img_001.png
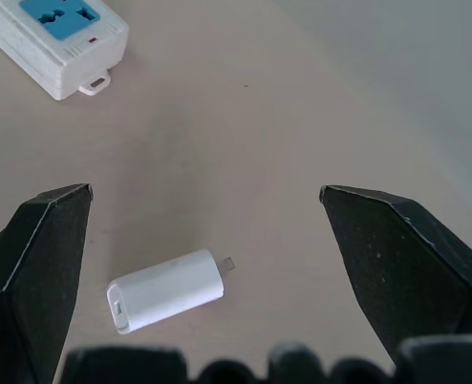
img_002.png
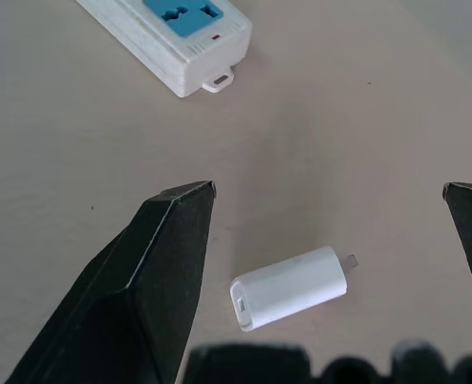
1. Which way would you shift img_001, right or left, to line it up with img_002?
right
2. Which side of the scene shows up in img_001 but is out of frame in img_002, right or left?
right
